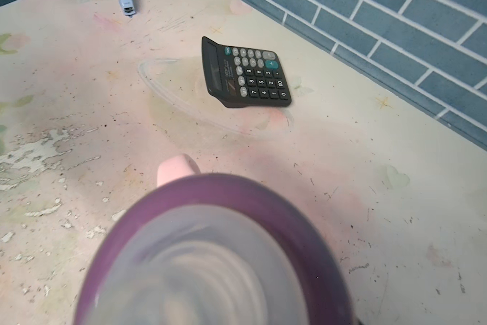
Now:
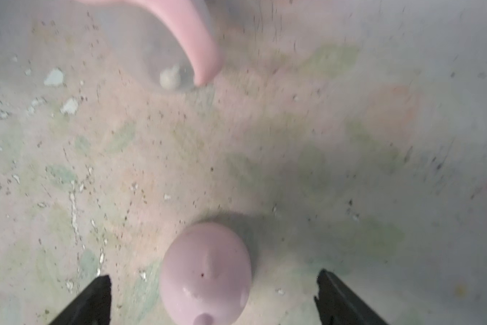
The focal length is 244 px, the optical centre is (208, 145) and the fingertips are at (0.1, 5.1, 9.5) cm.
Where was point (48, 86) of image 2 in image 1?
[113, 221]
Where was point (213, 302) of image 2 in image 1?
out of view
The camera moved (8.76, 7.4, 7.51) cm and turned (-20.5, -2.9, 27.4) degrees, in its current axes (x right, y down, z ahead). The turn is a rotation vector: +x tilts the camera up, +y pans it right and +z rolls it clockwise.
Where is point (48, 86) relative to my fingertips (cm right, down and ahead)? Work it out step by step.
Match in image 1: (113, 221)
Lens distortion: small
Without the rotation = (113, 221) rotated by (20.5, 2.9, -27.4) degrees = (155, 163)
Disparity in x = 155 - 48 = 107 px
Pixels from centre = 155 - 208 = -53 px
Depth = (focal length * move right - pixels from centre * move ahead) / disparity = (244 * 8.76 - (-53) * 7.51) / 107 = (2137.44 - (-398.03)) / 107 = 2535.47 / 107 = 23.7 cm
Right of the camera ≈ -15.6 cm
Down from the camera ≈ -5.3 cm
Offset = (right, down, depth) - fingertips = (-15.6, -5.3, 23.7) - (0.1, 5.1, 9.5) = (-15.7, -10.4, 14.2) cm
If I closed now, would that point be between the fingertips? no
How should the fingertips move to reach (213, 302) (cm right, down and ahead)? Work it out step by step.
Match in image 1: out of view, so can't triangulate
Depth ≈ 14.5 cm
Right of the camera ≈ 0.3 cm
Down from the camera ≈ 8.7 cm
Offset = (right, down, depth) - fingertips = (0.3, 8.7, 14.5) - (0.1, 5.1, 9.5) = (0.2, 3.6, 5.0) cm
If I closed now, would that point be between the fingertips? no
